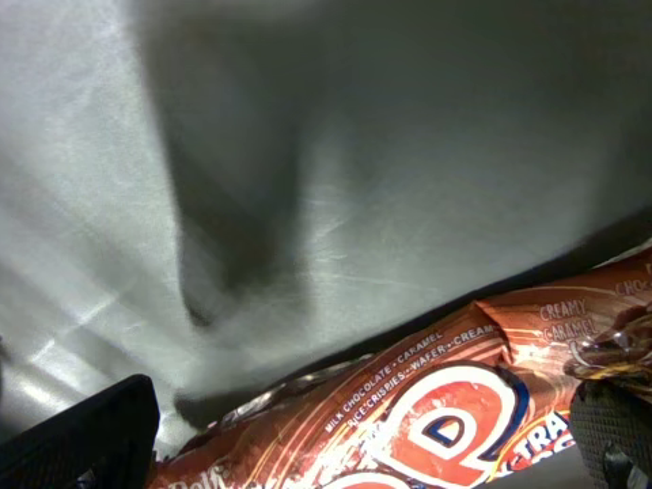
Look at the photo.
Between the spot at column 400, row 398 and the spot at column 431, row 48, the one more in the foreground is the spot at column 431, row 48.
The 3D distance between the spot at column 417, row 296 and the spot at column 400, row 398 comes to 2.1 centimetres.
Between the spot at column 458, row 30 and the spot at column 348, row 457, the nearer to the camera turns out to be the spot at column 458, row 30.
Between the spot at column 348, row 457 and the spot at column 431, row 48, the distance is 8.2 centimetres.
